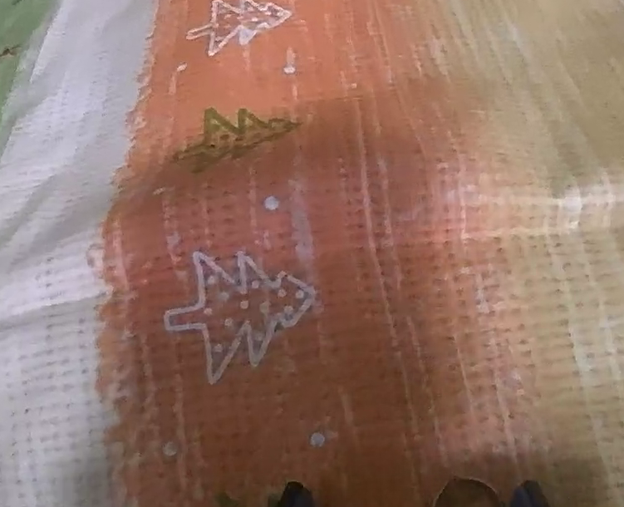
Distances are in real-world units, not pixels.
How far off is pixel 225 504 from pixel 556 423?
87 mm

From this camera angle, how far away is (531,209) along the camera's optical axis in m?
0.138

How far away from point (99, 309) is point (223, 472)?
61 millimetres

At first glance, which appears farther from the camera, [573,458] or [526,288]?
[526,288]

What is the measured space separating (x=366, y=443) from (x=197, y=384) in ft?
0.155

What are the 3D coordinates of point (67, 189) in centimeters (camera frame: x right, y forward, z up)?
(-8.8, 16.9, 2.7)

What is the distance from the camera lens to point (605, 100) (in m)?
0.154

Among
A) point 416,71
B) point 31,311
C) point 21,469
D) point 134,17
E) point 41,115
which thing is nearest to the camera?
point 21,469

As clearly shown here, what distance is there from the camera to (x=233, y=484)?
0.116m

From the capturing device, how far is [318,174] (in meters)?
0.149

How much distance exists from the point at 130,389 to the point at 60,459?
3.0 cm

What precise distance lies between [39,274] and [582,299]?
16.4 centimetres

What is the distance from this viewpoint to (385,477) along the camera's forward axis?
0.371 feet

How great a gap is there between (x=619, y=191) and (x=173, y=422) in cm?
14.5

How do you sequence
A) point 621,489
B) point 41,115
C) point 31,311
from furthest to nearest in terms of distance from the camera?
point 41,115 > point 31,311 > point 621,489

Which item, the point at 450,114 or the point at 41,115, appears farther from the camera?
the point at 41,115

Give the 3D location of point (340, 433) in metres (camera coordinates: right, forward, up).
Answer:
(0.006, 0.120, -0.044)

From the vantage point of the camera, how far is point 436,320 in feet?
0.424

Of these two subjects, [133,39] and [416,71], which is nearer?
[416,71]

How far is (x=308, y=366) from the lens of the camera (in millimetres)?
129

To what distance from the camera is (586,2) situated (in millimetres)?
184

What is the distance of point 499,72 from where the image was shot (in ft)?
0.546

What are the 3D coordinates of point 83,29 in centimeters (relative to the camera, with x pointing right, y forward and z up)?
(-11.7, 22.1, 11.6)
